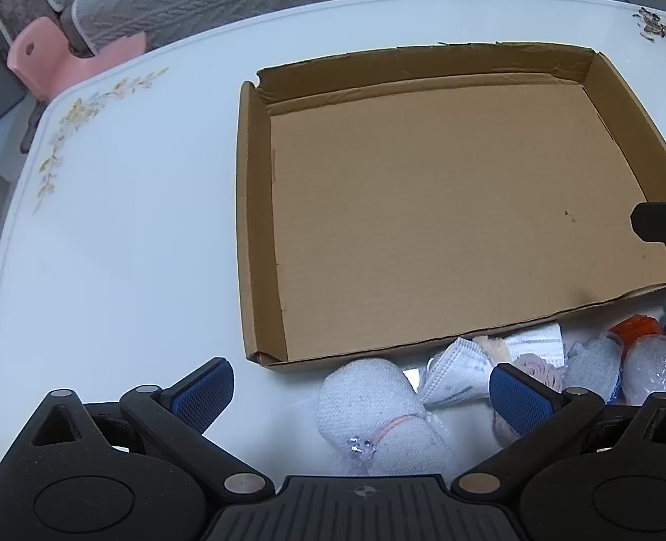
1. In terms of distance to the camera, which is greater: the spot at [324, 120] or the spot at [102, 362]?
The spot at [324, 120].
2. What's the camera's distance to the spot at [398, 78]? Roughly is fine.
322mm.
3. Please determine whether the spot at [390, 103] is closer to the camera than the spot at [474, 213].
No.
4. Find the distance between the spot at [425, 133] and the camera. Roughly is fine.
304mm.
